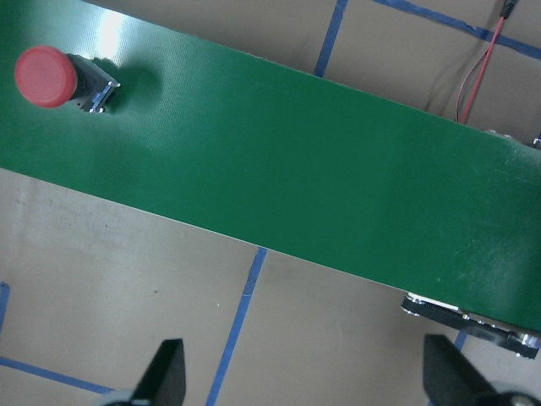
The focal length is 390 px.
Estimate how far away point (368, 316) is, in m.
0.427
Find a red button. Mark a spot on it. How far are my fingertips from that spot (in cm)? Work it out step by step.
Where the fingertips would meet: at (301, 344), depth ≈ 16.0 cm
Red button: at (46, 76), depth ≈ 27.1 cm
Ahead = object depth − fingertip depth = 27.1 − 16.0 = 11.1 cm
Right of the fingertips ≈ -16.8 cm
Down from the fingertips ≈ -14.5 cm
Total distance = √(ahead² + right² + down²) = √(11.1² + (-16.8)² + (-14.5)²) = 24.8 cm
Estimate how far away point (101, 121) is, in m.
0.321
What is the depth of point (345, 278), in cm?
41.9
